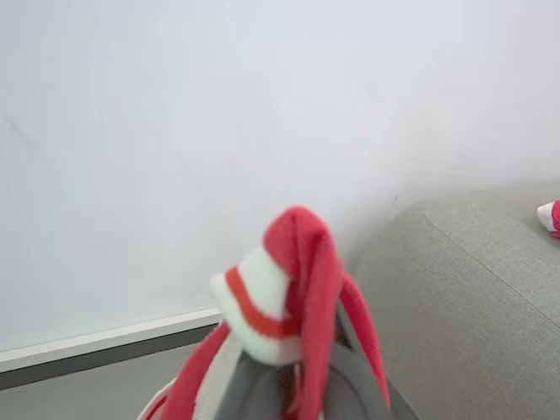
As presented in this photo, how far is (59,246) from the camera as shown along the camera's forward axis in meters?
0.493

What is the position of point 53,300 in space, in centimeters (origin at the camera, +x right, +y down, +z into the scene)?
(-29.2, 11.7, 52.6)

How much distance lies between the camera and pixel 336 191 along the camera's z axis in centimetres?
66.4

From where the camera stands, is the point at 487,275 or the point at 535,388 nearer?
the point at 535,388

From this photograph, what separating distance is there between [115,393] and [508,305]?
0.541 metres

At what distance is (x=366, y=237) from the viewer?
767 millimetres

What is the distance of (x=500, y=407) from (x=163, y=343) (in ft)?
1.607

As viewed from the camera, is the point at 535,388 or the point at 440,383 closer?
the point at 535,388

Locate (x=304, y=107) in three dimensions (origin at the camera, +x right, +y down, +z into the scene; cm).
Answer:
(3.3, -13.2, 55.5)

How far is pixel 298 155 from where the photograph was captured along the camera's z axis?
592 millimetres

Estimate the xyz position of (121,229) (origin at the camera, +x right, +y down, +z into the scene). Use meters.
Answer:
(-0.197, 0.026, 0.521)

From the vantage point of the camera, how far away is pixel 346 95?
0.577 meters

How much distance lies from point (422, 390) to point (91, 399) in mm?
463

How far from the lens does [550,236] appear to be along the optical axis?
50.8 cm

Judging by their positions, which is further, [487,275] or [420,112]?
[420,112]

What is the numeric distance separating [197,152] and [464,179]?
1.800ft

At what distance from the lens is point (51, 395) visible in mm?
558

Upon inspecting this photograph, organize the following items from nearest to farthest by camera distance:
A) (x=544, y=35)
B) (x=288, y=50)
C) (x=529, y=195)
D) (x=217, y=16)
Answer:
1. (x=217, y=16)
2. (x=288, y=50)
3. (x=529, y=195)
4. (x=544, y=35)

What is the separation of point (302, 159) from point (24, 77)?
13.39 inches

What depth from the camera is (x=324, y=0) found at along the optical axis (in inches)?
19.40

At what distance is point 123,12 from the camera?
407 millimetres

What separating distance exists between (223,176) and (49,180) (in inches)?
7.94

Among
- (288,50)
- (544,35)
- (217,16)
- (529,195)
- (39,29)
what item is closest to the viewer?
(39,29)
